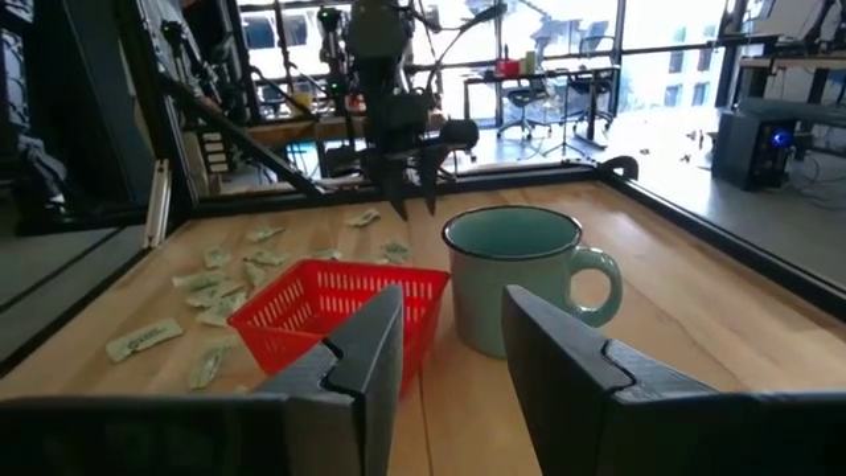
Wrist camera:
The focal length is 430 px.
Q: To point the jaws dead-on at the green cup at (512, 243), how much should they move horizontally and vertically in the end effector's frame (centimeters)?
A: right 7.3 centimeters, down 9.2 centimeters
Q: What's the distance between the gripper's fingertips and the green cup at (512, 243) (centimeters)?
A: 30.0 centimeters
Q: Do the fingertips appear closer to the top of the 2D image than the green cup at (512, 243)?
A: no
